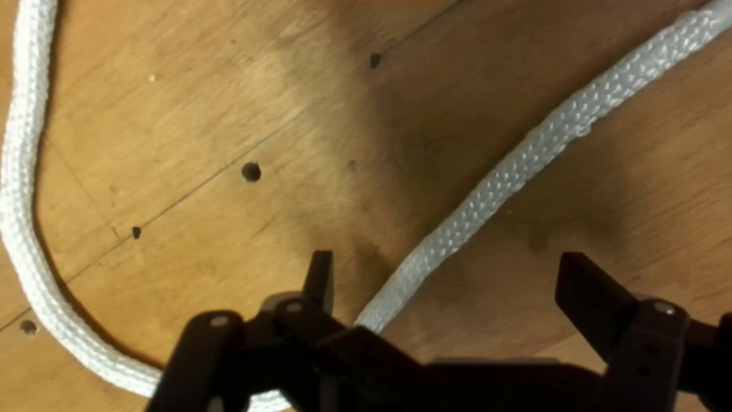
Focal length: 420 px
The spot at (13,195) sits twenty-one centimetres from the camera.
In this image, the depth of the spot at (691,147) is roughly seventeen centimetres.
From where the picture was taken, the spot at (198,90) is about twenty centimetres away.
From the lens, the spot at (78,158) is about twenty-one centimetres away.
